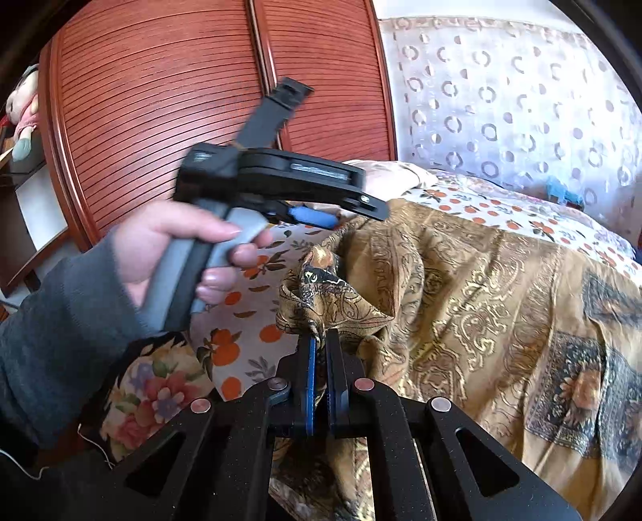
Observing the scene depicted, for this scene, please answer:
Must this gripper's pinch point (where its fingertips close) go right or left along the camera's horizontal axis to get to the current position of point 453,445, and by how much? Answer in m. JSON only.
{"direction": "right", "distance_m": 0.033}

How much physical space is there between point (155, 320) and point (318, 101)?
94.6 centimetres

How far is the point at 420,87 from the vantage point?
1512 millimetres

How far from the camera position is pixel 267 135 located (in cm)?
14.0

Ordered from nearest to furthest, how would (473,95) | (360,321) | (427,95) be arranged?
(360,321) → (473,95) → (427,95)

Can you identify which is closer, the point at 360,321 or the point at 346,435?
the point at 346,435

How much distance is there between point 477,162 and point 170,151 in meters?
2.046

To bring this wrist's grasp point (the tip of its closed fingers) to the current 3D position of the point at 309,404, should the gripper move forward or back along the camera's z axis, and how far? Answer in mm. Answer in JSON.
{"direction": "back", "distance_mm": 59}

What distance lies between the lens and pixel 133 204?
524 mm

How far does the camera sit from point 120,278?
0.376ft

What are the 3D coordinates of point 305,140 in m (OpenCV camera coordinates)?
(-0.054, -0.488, 0.815)

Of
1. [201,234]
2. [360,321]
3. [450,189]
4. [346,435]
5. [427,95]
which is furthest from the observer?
[427,95]

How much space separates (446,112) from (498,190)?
3.329 ft

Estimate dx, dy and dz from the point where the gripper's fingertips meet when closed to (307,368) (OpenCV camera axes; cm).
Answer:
(-0.6, -0.2, -4.5)

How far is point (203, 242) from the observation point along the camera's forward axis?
143mm

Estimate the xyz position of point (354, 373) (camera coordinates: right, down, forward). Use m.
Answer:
(0.012, 0.037, 0.085)

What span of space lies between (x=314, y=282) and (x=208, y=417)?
0.081 m

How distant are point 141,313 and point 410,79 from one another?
2352 mm

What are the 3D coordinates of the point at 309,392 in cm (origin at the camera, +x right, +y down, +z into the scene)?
(-0.3, 3.9, 7.4)

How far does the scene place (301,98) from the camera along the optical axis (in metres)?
0.149

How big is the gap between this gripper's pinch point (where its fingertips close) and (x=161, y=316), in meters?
0.102

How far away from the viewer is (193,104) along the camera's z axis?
52.7cm

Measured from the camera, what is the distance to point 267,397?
0.069 meters

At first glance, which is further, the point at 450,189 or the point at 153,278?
the point at 450,189

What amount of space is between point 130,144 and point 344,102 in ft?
2.716

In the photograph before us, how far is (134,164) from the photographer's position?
19.07 inches

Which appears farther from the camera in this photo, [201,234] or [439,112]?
[439,112]
